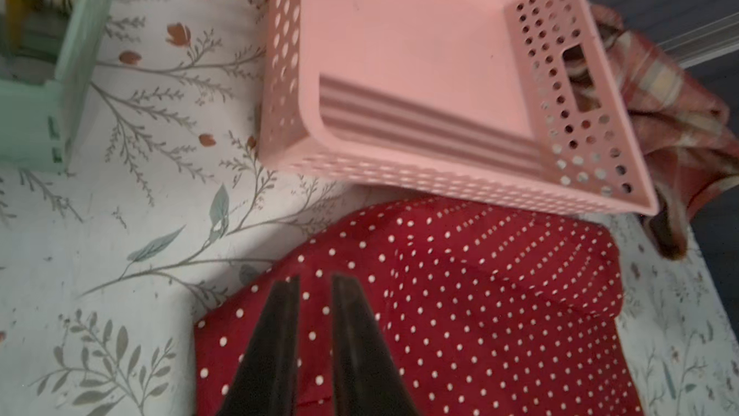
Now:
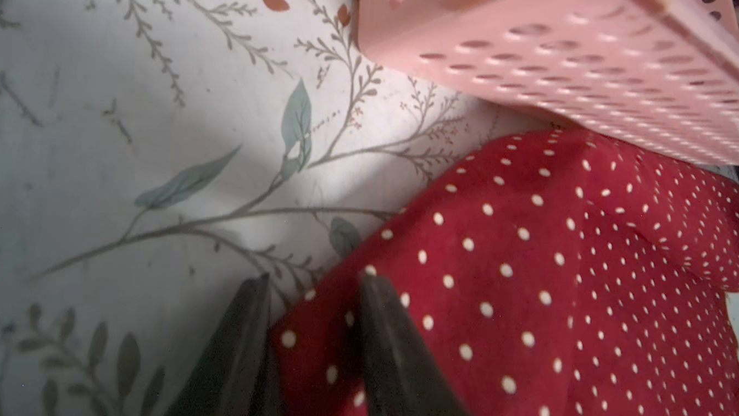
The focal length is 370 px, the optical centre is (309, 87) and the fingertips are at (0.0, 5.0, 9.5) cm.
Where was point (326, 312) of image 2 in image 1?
[225, 312]
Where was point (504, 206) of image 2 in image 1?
[342, 249]
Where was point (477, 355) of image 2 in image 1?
[318, 338]
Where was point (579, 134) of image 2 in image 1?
[416, 201]
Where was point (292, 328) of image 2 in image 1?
[205, 320]
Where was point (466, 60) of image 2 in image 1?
[315, 166]
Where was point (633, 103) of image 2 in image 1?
[436, 179]
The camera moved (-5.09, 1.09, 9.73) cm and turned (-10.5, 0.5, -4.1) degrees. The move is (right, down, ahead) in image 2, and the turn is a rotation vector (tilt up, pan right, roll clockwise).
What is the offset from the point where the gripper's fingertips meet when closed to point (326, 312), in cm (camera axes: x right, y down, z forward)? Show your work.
Same point in image 1: (225, 312)
Lens distortion: small
With the camera's turn undone = (225, 312) rotated by (10.5, -0.5, 4.1) degrees = (217, 222)
Parallax in x = 217 - 326 = -109 px
Pixels from centre = 217 - 309 = -92 px
Depth = (focal length × move right - pixels from centre × move ahead) / parallax = (370 × (-5.09) - (-92) × 9.73) / (-109) = (-1883.3 - (-895.16)) / (-109) = -988.14 / (-109) = 9.1 cm
Right of the camera ≈ 0.4 cm
Down from the camera ≈ 5.2 cm
Offset = (right, down, depth) - fingertips = (0.4, 5.2, 9.1) - (0.0, 5.0, 9.5) = (0.4, 0.2, -0.4) cm
Between the fingers? yes
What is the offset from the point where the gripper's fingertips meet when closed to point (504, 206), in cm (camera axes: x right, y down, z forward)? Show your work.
Same point in image 1: (342, 249)
Lens distortion: small
With the camera's turn undone = (342, 249) rotated by (10.5, -0.5, 4.1) degrees = (328, 175)
Parallax in x = 328 - 504 = -176 px
Pixels from centre = 328 - 309 = 19 px
Depth = (focal length × move right - pixels from centre × move ahead) / parallax = (370 × (-5.09) - 19 × 9.73) / (-176) = (-1883.3 - 184.87) / (-176) = -2068.17 / (-176) = 11.8 cm
Right of the camera ≈ 6.3 cm
Down from the camera ≈ 3.5 cm
Offset = (right, down, depth) - fingertips = (6.3, 3.5, 11.8) - (0.0, 5.0, 9.5) = (6.3, -1.5, 2.3) cm
Between the fingers? no
